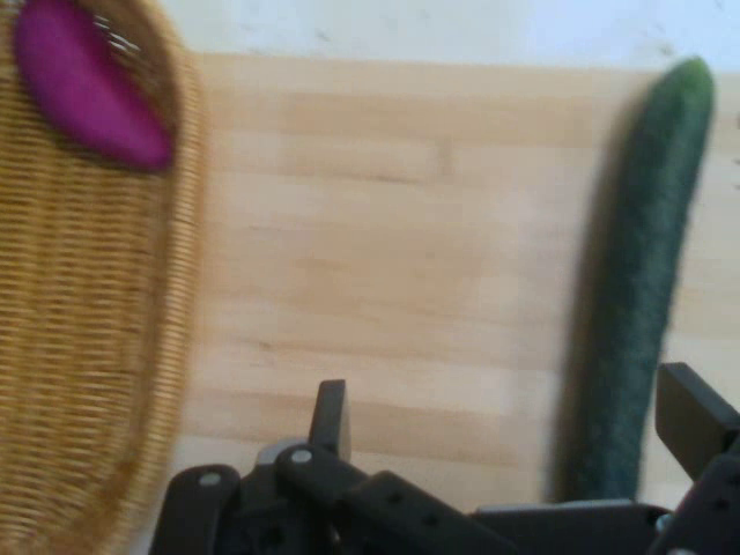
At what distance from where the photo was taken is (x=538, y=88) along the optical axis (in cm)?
38.1

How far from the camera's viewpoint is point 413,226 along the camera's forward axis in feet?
1.217

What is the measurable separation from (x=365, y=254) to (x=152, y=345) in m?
0.120

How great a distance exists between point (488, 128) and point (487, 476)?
7.15 inches

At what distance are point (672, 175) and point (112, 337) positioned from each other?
290 mm

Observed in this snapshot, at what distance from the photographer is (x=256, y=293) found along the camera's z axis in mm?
370

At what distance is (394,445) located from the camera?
0.351 metres

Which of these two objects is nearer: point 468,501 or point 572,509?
point 572,509

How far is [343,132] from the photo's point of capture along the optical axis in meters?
0.384

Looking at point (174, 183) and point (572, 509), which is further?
point (174, 183)

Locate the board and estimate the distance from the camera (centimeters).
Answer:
(394, 254), 36.9 centimeters

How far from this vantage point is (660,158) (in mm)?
335

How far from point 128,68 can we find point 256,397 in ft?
0.634

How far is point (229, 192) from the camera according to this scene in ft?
1.253

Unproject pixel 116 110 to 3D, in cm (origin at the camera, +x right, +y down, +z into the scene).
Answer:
(-13.2, -8.7, 36.7)

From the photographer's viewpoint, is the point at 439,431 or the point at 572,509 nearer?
the point at 572,509

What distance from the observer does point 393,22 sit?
1.323ft

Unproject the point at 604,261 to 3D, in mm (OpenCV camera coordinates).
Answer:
(112, -7, 339)
